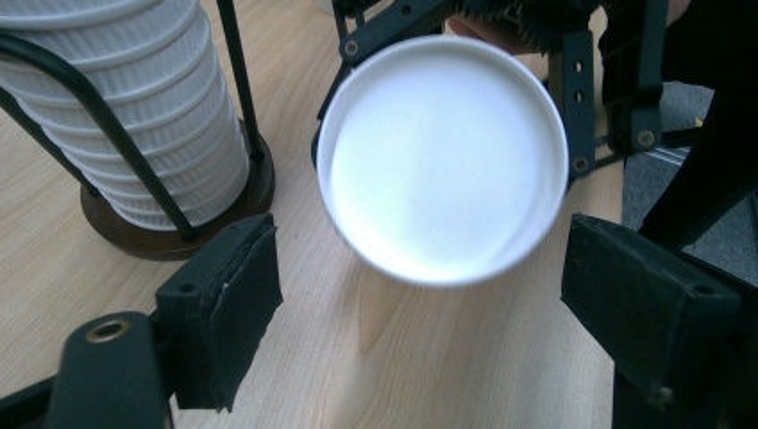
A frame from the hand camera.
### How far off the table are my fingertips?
106 millimeters

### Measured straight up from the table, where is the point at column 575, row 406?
0 millimeters

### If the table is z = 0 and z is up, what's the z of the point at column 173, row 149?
71 millimeters

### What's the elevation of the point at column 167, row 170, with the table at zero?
61 millimeters

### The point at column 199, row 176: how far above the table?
47 millimeters

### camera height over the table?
205 millimeters

